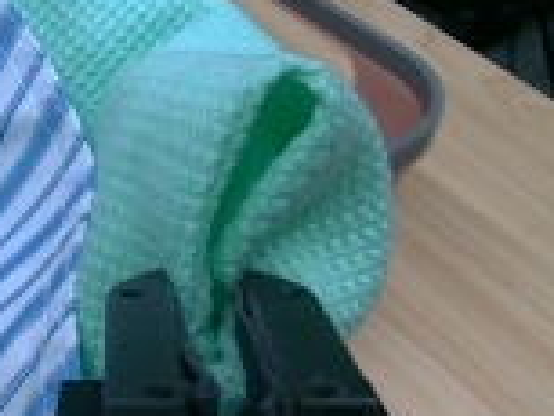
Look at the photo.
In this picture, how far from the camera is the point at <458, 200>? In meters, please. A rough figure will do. 0.42
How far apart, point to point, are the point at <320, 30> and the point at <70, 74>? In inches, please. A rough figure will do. 9
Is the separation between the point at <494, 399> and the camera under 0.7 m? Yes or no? Yes.
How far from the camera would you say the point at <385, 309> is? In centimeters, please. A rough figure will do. 36
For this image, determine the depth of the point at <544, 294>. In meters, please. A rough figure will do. 0.38
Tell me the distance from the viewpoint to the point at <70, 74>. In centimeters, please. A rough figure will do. 14
